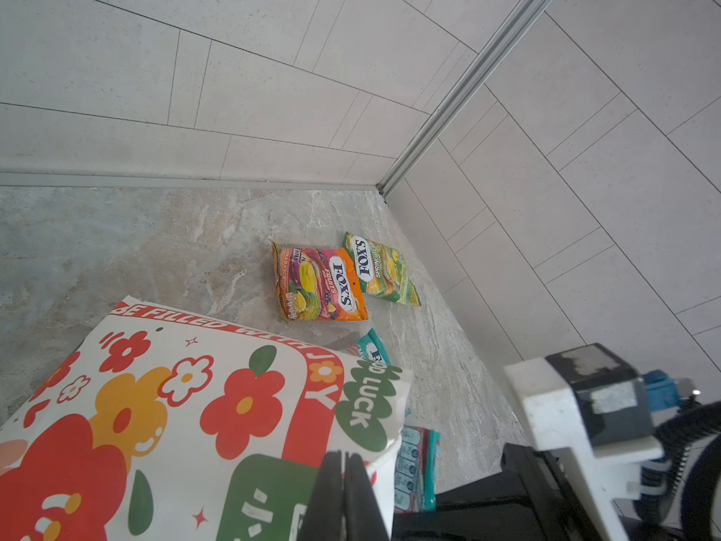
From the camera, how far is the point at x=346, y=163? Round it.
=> 29 in
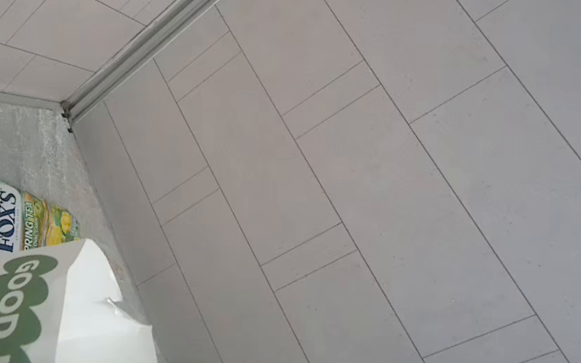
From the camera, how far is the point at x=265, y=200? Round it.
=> 28 in
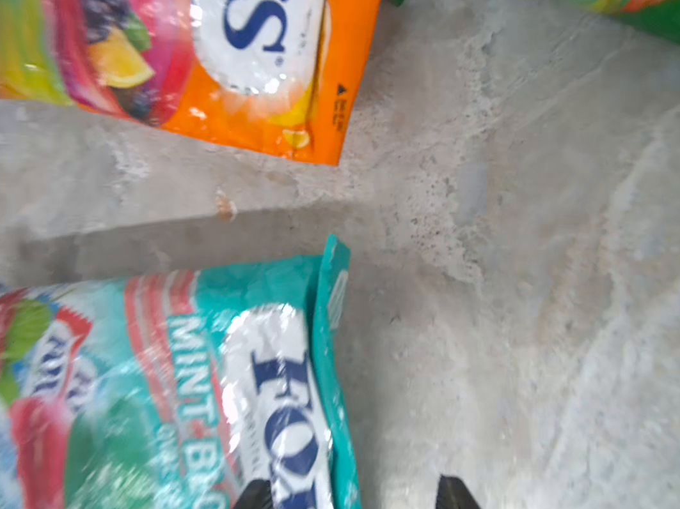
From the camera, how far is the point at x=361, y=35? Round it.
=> 5 in
